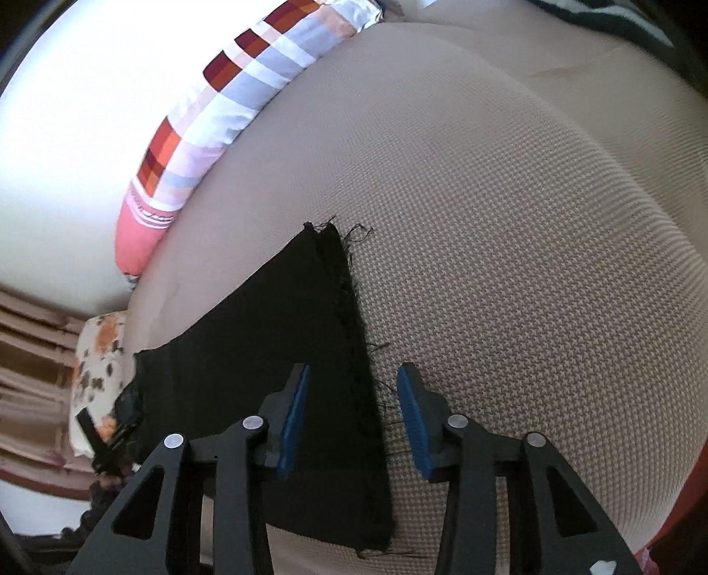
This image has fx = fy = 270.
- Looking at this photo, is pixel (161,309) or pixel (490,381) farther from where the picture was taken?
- pixel (161,309)
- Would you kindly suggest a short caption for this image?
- Gripper over frayed black cloth
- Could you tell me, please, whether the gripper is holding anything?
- No, its jaws are open and nothing is gripped between them.
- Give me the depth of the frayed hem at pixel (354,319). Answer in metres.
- ~0.147 m
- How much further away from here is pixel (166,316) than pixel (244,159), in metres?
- ~0.059 m
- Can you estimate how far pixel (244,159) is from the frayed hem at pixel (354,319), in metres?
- ~0.315 m
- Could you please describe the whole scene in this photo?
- A piece of black cloth with a frayed edge lies on a large beige, textured padded surface, with a gripper's dark jaws in the foreground. A plaid bolster-like item in red, white and lilac runs along the upper left. A floral-patterned cushion and some wooden slats are visible at the far left.
